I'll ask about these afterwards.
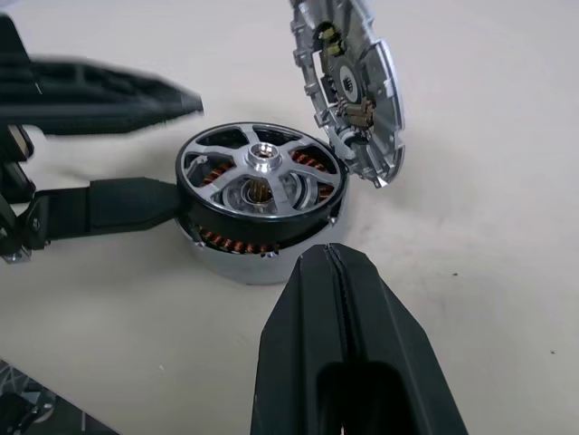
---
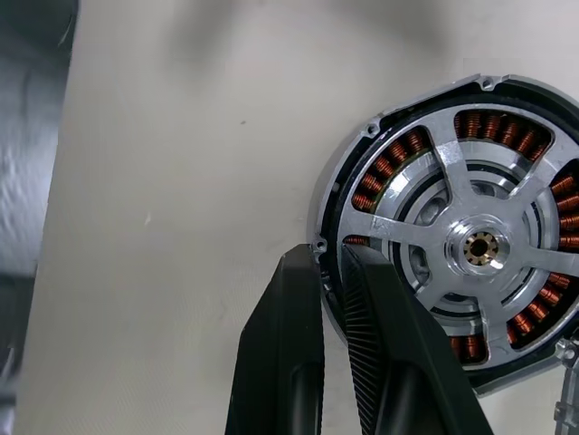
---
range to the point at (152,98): 115 mm.
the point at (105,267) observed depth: 113 mm.
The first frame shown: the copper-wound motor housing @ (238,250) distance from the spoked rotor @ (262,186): 37 mm.
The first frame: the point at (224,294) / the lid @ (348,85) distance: 116 mm.
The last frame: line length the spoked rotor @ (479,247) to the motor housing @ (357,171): 44 mm.
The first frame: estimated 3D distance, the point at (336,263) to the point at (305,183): 114 mm.
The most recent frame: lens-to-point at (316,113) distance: 128 mm.
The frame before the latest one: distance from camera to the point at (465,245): 186 mm.
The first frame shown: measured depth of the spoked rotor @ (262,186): 186 mm.
